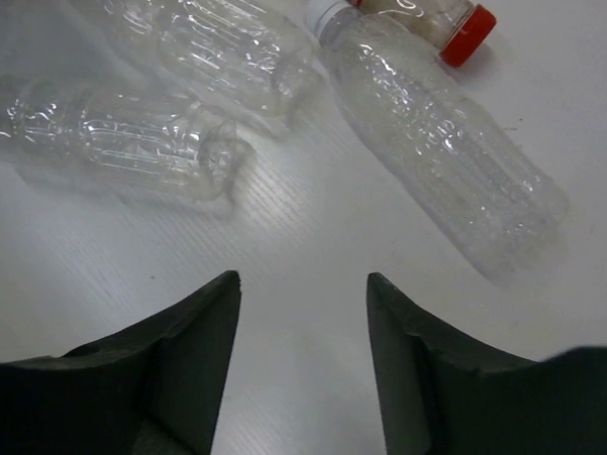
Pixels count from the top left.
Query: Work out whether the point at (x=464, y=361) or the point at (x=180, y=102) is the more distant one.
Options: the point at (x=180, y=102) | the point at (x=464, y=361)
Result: the point at (x=180, y=102)
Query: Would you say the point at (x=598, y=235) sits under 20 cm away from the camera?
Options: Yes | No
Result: No
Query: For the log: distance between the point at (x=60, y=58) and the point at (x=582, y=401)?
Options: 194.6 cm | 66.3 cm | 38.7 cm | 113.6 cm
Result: 38.7 cm
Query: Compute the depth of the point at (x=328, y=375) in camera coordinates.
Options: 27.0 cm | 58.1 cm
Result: 27.0 cm
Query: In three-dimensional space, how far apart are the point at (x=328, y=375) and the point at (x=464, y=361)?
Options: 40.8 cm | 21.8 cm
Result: 21.8 cm
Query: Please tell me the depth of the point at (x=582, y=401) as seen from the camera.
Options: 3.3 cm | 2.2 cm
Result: 3.3 cm
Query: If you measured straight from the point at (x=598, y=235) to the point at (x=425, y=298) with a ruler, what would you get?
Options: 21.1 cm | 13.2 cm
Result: 13.2 cm
